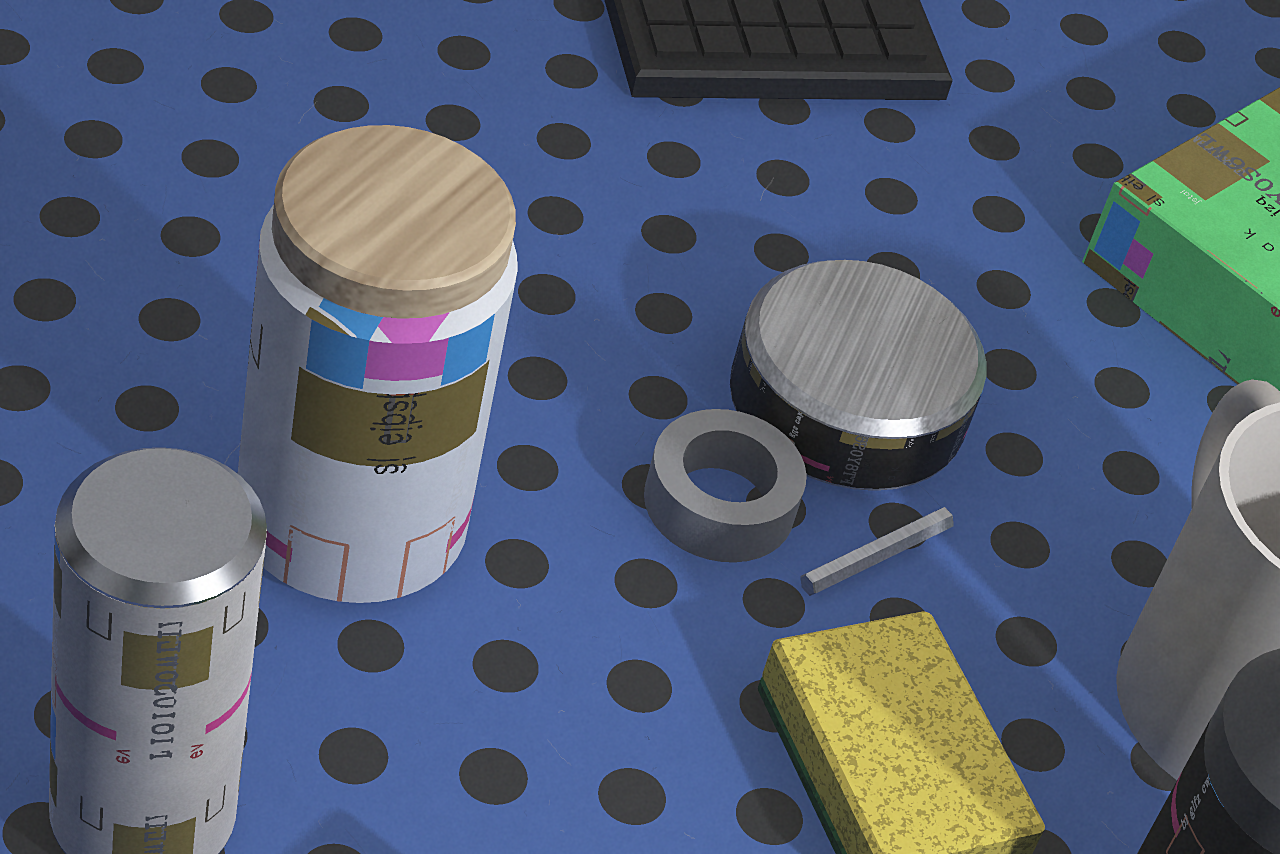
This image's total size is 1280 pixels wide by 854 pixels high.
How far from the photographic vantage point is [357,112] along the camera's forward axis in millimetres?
993

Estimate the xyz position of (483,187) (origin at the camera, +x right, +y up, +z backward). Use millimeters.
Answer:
(-45, 69, -763)

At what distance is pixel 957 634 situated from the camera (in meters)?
0.867

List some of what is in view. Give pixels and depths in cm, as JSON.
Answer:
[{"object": "can", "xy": [152, 652], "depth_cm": 66.7}]

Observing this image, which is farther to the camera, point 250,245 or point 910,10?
point 910,10

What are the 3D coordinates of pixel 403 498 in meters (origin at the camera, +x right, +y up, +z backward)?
(-0.071, -0.021, -0.793)

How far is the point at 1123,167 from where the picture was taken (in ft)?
3.446

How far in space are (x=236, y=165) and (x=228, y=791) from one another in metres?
0.300

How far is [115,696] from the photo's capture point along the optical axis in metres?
0.682

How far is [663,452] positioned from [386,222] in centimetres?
16.4

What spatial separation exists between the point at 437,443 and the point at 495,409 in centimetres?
12.0

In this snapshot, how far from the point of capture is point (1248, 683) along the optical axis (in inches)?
28.19

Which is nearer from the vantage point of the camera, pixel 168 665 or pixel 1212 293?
pixel 168 665

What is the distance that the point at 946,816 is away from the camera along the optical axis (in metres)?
0.783

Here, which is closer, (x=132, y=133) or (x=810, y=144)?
(x=132, y=133)

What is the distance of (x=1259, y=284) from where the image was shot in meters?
0.950

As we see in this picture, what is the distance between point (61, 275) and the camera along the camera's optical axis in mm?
908

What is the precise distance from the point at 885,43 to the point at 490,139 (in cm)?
16.9
